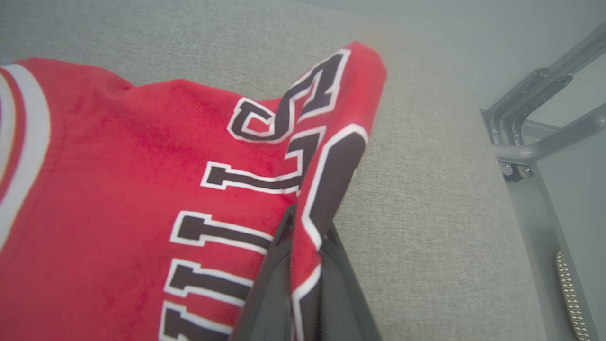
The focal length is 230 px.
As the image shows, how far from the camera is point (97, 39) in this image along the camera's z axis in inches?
6.87

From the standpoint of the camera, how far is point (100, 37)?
0.574 ft

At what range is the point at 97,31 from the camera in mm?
177

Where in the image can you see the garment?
(141,166)

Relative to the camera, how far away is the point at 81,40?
173 millimetres

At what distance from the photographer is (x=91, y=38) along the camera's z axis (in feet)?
0.573
